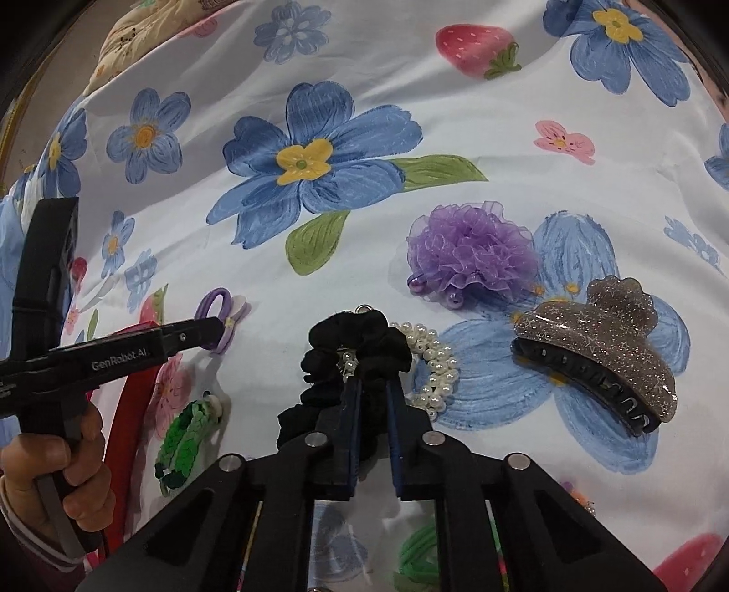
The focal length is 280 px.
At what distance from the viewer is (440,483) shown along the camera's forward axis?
0.202ft

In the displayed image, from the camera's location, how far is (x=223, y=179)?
0.334 meters

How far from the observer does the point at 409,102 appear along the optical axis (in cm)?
28.3

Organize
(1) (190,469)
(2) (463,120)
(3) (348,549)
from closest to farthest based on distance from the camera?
(3) (348,549) < (1) (190,469) < (2) (463,120)

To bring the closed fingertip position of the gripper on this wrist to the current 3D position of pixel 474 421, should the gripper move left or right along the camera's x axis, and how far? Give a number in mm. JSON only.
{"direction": "right", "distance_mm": 47}

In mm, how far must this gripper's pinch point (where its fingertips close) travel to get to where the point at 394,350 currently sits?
21

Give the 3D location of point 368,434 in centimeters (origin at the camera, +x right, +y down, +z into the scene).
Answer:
(-0.1, 5.3, 11.4)

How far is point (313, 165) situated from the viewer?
0.301 metres

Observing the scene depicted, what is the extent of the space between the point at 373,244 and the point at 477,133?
0.193 metres

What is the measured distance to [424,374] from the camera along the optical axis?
0.137m

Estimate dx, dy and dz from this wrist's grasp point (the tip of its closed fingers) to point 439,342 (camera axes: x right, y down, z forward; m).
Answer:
(0.035, -0.021, 0.013)

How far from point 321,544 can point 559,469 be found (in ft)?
0.384

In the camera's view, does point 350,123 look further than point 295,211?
Yes

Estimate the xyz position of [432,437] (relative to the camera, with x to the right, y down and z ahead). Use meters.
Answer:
(0.019, 0.038, 0.078)

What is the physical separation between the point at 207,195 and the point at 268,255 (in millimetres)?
221

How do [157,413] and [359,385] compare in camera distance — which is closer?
[359,385]

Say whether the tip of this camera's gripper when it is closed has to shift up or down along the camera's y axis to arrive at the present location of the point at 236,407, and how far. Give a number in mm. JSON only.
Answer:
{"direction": "down", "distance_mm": 25}

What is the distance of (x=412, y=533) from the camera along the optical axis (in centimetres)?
9.6

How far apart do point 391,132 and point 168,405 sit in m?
0.363

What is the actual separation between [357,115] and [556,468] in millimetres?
400

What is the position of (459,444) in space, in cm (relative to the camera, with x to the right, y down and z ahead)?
(2.7, 3.9, 7.4)

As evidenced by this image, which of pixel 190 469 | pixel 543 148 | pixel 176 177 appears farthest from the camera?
pixel 176 177

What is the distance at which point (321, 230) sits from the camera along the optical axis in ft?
0.728

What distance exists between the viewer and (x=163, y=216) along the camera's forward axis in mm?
348

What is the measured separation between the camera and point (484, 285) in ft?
0.455

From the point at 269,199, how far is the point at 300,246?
0.116 meters

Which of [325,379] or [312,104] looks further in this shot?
[312,104]
